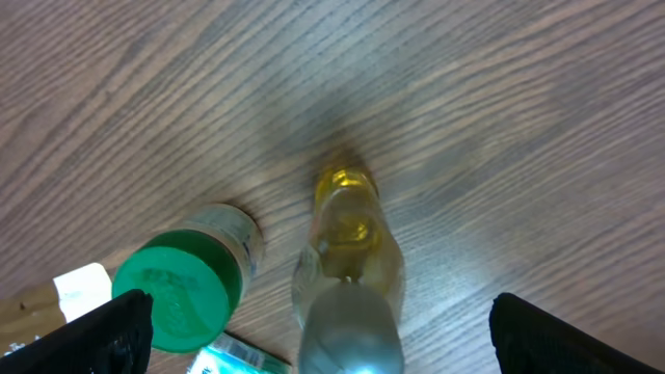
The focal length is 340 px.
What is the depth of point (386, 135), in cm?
24.0
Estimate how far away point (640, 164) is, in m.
0.24
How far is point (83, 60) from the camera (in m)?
0.24
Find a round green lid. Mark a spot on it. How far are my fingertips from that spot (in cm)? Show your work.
Where the fingertips would meet: pixel (328, 309), depth ≈ 9.5 cm
Round green lid: pixel (183, 269), depth ≈ 17.6 cm
Ahead = object depth - fingertip depth = 17.6 - 9.5 = 8.1 cm
Right of the fingertips ≈ -7.7 cm
Down from the fingertips ≈ 0.9 cm
Straight-line distance = √(ahead² + right² + down²) = √(8.1² + (-7.7)² + 0.9²) = 11.2 cm
